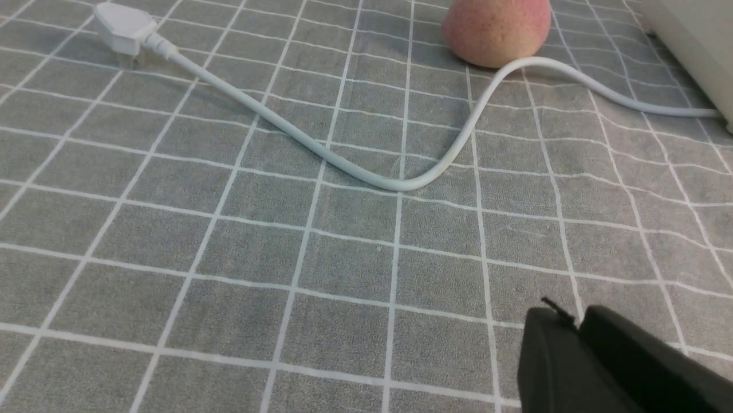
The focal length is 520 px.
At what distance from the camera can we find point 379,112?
34.3 centimetres

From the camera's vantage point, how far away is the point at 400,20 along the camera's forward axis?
1.465ft

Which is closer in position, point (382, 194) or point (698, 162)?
point (382, 194)

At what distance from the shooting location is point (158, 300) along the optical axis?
0.694 feet

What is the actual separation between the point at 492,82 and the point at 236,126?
0.188 meters

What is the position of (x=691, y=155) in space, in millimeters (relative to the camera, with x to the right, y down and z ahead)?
(247, -44, 399)

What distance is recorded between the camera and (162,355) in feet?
0.642

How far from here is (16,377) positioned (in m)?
0.179

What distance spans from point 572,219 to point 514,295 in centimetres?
8.2

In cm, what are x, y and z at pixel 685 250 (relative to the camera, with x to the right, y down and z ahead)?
(19.2, 2.3, 31.6)

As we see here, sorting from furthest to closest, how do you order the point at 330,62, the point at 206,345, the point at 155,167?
the point at 330,62 > the point at 155,167 > the point at 206,345

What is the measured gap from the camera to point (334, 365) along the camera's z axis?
0.209 meters

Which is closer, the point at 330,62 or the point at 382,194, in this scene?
the point at 382,194

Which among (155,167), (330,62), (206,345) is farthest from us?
(330,62)

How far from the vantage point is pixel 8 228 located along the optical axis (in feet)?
0.721

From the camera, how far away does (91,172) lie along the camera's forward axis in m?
0.251

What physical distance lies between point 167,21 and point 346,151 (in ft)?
0.552

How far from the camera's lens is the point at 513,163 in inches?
13.30

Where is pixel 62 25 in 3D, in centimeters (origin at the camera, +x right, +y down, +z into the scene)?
(-19.7, -12.0, 33.2)

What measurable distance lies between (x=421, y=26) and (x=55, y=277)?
1.148 feet

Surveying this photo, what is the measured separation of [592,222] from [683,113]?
186mm

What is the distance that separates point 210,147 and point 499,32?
228 mm
